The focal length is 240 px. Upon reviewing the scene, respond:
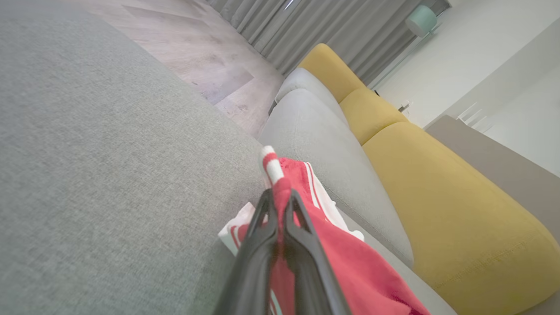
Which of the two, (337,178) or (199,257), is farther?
(337,178)

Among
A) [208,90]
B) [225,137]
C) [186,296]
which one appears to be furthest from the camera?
[208,90]

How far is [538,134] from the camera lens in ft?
4.546

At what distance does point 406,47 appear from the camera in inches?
133.39

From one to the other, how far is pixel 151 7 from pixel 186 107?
5.934 feet

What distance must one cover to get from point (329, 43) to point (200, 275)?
3720 millimetres

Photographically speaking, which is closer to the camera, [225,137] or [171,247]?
[171,247]

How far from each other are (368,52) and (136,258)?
151.50 inches

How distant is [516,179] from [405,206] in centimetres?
54.8

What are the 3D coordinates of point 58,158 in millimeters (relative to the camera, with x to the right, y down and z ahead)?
(-141, 0, 150)

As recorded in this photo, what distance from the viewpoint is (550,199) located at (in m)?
0.880

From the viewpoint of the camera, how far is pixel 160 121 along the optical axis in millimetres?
246

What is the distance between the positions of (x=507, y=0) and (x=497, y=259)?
104.27 inches

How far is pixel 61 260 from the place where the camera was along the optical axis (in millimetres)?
114

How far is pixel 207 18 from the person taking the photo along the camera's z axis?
2.621 metres

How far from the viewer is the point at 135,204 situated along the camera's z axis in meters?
0.163

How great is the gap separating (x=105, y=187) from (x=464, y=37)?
3052 mm

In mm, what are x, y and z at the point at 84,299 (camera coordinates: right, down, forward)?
(-96, 70, 111)

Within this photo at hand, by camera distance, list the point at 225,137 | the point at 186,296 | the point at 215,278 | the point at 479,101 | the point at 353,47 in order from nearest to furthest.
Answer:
the point at 186,296
the point at 215,278
the point at 225,137
the point at 479,101
the point at 353,47

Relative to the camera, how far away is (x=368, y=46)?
11.187 feet

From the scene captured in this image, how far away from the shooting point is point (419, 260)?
2.535 ft

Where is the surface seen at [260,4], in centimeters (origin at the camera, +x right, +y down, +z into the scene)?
(-24.9, -198.7, 330.0)

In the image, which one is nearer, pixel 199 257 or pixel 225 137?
pixel 199 257
